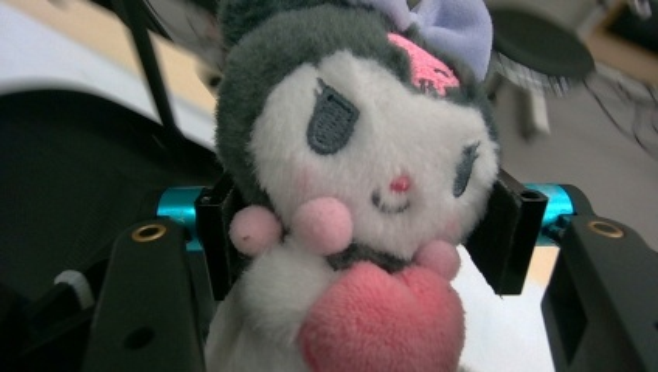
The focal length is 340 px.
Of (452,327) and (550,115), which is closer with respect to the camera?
(452,327)

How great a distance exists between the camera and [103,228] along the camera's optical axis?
239mm

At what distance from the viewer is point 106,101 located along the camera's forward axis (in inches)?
10.76

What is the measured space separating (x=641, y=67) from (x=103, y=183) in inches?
94.69

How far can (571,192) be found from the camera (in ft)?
0.275

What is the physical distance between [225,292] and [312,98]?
0.053m

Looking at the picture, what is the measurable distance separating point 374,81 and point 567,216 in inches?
2.23

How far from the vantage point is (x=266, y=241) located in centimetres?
7.4

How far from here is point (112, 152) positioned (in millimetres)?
273

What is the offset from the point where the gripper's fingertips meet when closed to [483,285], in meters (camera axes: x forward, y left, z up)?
(0.167, -0.120, -0.077)

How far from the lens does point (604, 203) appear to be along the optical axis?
1263 mm

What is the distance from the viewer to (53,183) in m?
0.250

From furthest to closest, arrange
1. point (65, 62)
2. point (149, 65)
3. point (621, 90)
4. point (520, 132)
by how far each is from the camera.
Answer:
point (621, 90), point (520, 132), point (65, 62), point (149, 65)

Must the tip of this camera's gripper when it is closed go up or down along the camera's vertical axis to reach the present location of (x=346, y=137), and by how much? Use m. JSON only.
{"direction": "up", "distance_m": 0.017}

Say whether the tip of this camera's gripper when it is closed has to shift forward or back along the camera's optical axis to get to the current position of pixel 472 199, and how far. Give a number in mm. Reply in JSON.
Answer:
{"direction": "back", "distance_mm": 30}

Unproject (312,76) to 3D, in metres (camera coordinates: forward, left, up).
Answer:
(0.070, 0.003, 0.023)

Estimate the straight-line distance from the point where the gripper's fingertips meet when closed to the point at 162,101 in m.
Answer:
0.179

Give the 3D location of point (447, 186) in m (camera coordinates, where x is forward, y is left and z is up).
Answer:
(0.077, -0.027, 0.000)

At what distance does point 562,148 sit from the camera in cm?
139.9

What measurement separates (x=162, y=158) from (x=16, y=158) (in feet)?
0.335

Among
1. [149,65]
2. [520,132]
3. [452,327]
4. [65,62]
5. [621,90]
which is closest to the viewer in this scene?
[452,327]

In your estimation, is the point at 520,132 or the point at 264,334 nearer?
the point at 264,334

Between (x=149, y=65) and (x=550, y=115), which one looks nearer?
(x=149, y=65)

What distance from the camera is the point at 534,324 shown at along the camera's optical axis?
0.881 ft

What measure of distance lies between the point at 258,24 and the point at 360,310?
0.065 m

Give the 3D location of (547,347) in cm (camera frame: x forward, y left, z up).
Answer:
(26.0, -17.0, -12.7)

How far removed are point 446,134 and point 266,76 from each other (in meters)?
0.041
